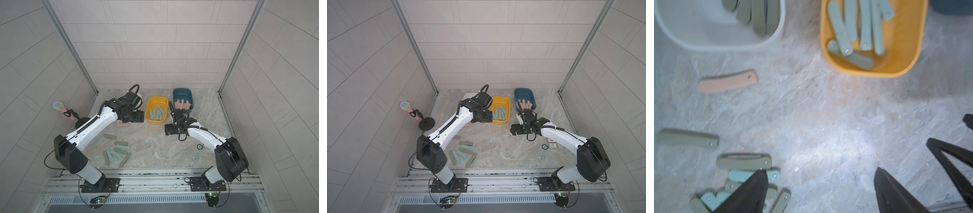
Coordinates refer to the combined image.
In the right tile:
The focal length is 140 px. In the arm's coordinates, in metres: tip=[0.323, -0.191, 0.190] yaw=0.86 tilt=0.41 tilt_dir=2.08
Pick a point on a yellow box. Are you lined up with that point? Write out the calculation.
Yellow box: pixel (906, 19)
Going straight down, the gripper lands at: (809, 114)
Gap right in the picture: about 0.172 m
Gap up in the picture: about 0.162 m
Picture right, in the arm's axes = (cos(yaw), sin(yaw)) = (cos(0.86), sin(0.86)) = (0.652, 0.758)
Picture up, in the arm's axes = (-sin(yaw), cos(yaw)) = (-0.758, 0.652)
Move = gap right * picture right + gap up * picture up = 0.172 * (0.652, 0.758) + 0.162 * (-0.758, 0.652) = (-0.011, 0.236) m
Target = tip + move = (0.323, -0.191) + (-0.011, 0.236) = (0.312, 0.045) m
Distance to move = sqrt((-0.011)^2 + 0.236^2) = 0.236 m
Lined up (within 0.02 m)? 0.236 >= 0.02, so no
